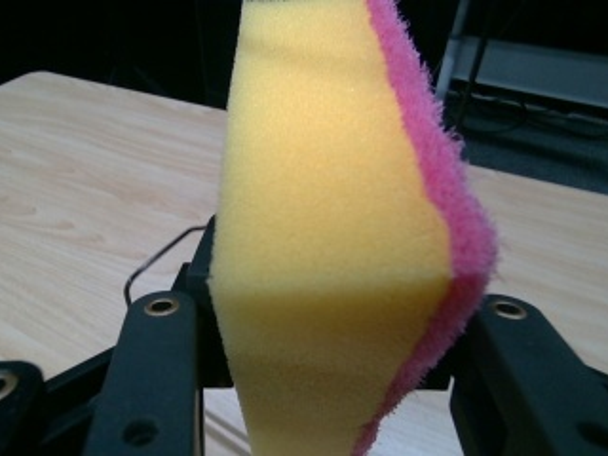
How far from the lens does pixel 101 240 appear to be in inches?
13.28

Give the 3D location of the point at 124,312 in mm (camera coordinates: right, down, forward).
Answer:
(-127, 60, 284)

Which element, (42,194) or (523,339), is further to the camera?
(42,194)

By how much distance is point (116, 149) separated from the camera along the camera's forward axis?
17.43 inches

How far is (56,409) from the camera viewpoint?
0.06 metres

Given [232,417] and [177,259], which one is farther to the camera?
[177,259]

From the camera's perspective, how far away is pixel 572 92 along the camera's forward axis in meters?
1.38

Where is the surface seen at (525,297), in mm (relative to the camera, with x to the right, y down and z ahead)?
(154, 48, 298)

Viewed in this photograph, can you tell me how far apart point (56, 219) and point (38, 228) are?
0.02 meters

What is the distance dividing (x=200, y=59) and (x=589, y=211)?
127.2cm

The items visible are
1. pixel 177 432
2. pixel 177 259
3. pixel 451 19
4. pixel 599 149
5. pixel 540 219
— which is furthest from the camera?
pixel 599 149

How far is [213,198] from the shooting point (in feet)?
1.25

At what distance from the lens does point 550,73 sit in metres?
1.37

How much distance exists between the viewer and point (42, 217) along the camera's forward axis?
14.13 inches

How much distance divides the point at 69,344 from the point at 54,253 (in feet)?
0.32

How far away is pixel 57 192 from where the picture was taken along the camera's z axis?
0.39 m

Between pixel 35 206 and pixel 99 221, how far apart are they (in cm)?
7.4
